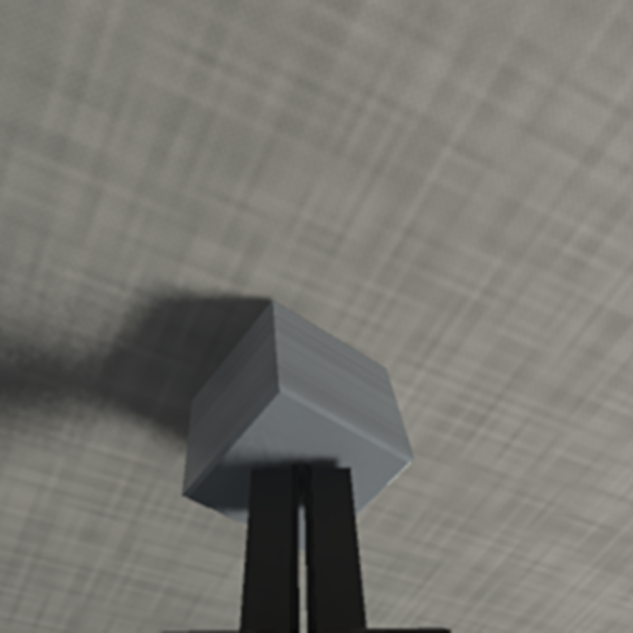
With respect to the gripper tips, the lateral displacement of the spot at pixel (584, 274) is 0.064 meters right.
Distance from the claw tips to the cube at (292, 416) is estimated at 0.017 meters.
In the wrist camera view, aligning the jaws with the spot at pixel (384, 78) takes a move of 0.016 meters right and 0.070 meters up.
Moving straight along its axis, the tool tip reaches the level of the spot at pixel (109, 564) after 0.030 meters.
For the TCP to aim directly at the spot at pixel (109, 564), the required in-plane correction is 0.053 meters left and 0.059 meters down.
